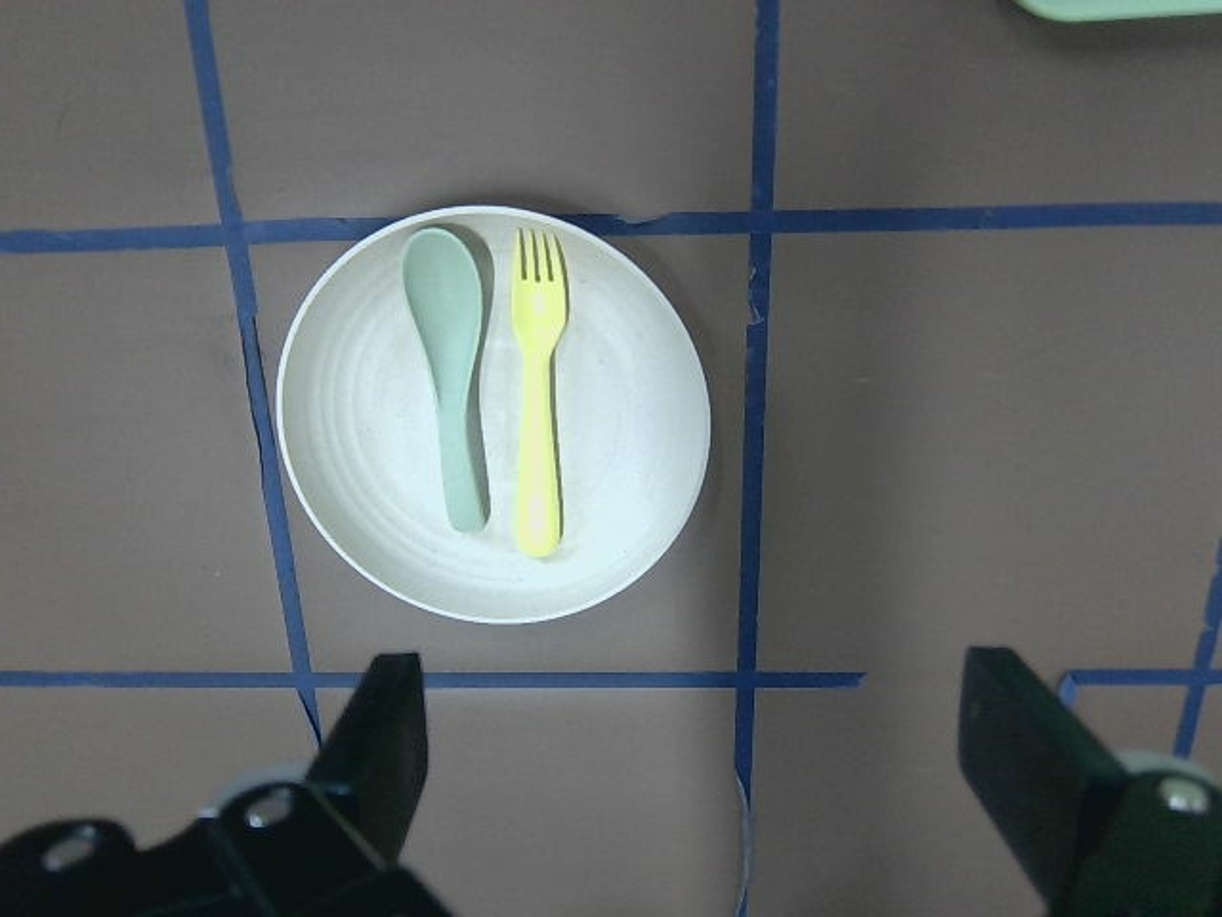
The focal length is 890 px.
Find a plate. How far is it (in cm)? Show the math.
Pixel: (354, 386)
Endpoints: (277, 414), (709, 414)
Size in pixels = 709 - 277 = 432 px
True size ~ 19.8 cm
Distance from the camera = focal length * true size / size in pixels = 890 * 19.8 / 432 = 40.8 cm
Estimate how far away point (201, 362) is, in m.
0.43
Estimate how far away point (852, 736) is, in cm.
48.9
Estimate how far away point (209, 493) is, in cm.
45.0
